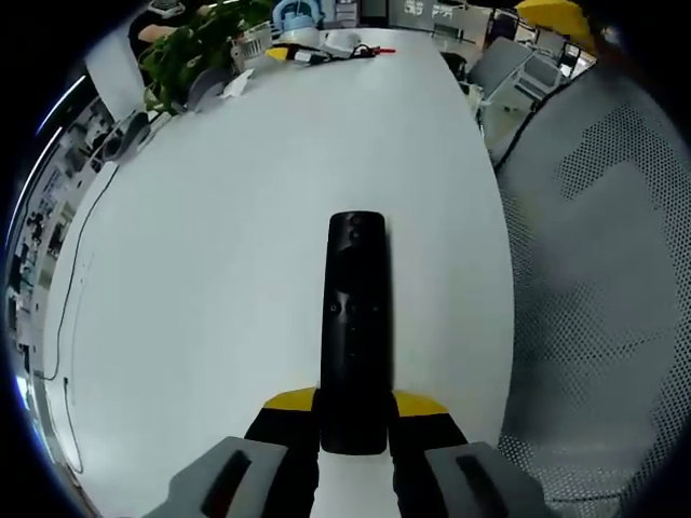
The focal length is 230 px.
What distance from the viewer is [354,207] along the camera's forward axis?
16.3 cm

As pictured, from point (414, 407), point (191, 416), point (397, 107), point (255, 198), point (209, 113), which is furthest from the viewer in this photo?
point (209, 113)

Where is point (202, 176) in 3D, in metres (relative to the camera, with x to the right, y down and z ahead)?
(-0.173, -0.111, 0.195)

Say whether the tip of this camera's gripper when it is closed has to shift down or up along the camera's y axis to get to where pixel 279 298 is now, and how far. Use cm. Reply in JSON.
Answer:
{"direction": "up", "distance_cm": 3.6}

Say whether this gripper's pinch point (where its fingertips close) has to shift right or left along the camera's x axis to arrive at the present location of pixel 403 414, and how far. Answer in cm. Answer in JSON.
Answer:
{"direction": "right", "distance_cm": 2.1}

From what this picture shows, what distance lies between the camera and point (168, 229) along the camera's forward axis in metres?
0.170

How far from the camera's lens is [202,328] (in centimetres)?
13.4

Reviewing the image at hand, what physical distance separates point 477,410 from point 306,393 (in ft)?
0.348

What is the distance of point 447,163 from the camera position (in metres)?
0.184

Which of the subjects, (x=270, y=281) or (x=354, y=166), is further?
(x=354, y=166)

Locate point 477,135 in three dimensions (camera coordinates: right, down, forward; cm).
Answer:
(14.6, -16.9, 20.8)

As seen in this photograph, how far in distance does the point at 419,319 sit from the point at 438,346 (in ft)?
0.069

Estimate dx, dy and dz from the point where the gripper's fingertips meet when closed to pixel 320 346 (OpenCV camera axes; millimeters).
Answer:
(-19, -8, 5)

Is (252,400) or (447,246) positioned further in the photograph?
(447,246)

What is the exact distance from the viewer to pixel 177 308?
0.459ft

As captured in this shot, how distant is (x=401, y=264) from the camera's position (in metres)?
0.146

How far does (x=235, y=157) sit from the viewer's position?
0.202 meters

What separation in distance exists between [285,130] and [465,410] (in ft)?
1.014

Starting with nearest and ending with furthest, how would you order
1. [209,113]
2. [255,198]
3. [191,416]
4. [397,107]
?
[191,416]
[255,198]
[397,107]
[209,113]

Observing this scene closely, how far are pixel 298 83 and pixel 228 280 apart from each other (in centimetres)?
36.0

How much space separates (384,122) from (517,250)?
190mm

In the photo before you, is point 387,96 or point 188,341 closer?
point 188,341

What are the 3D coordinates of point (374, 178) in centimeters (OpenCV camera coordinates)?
(1.4, -7.9, 17.5)

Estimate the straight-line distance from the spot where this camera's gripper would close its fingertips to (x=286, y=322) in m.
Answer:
0.047

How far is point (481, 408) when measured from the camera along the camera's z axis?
0.111 meters

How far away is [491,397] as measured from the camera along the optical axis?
4.47 inches

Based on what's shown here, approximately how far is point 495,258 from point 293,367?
0.521ft
